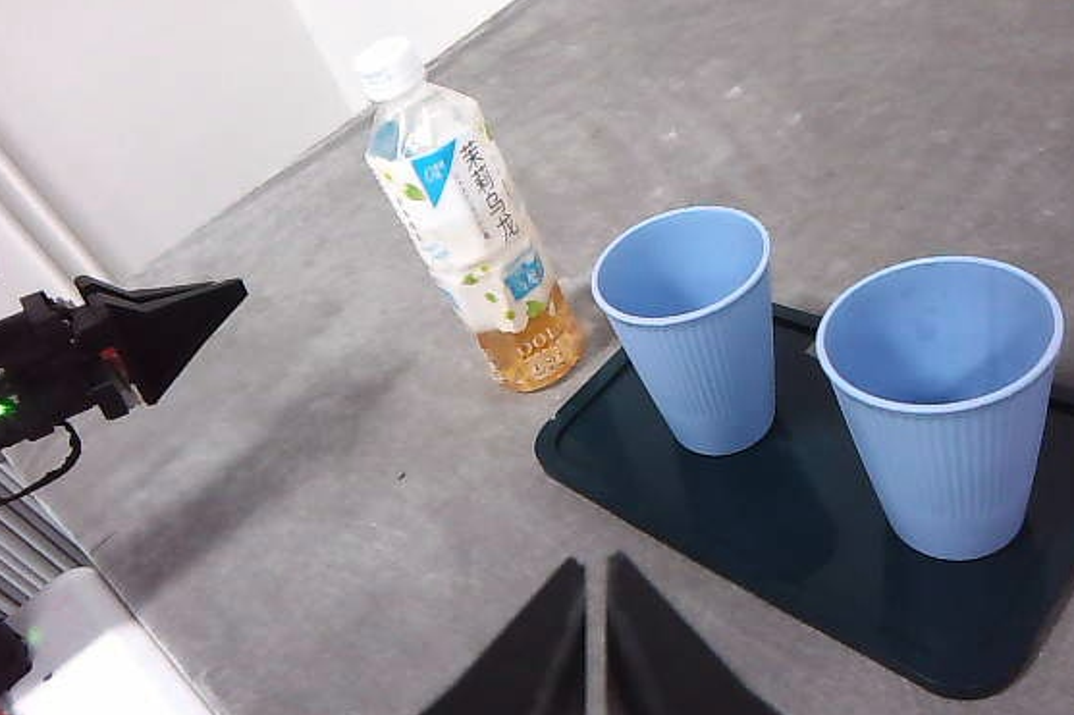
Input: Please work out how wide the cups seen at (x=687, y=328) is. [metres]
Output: 0.070 metres wide.
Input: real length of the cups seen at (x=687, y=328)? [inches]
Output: It measures roughly 4.7 inches.
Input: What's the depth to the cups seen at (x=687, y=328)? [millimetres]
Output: Roughly 363 millimetres.
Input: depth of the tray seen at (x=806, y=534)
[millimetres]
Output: Approximately 385 millimetres.
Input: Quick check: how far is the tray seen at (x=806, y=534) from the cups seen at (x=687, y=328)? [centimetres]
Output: My estimate is 10.8 centimetres.
